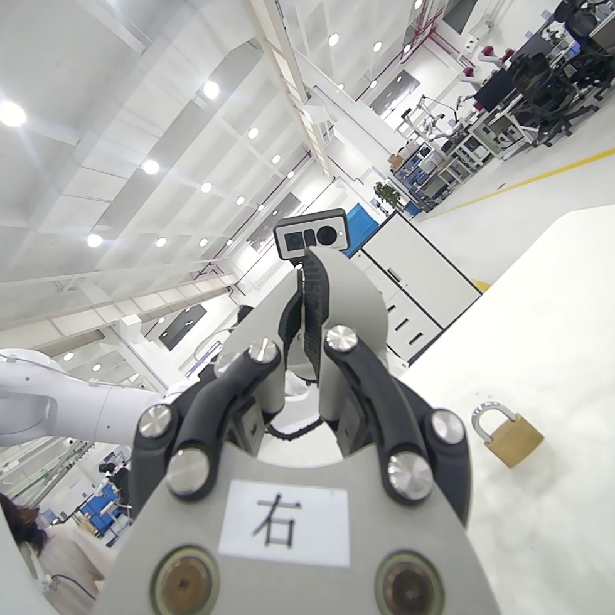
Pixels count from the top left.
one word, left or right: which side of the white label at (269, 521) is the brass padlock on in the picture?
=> right
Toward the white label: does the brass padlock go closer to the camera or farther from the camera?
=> closer
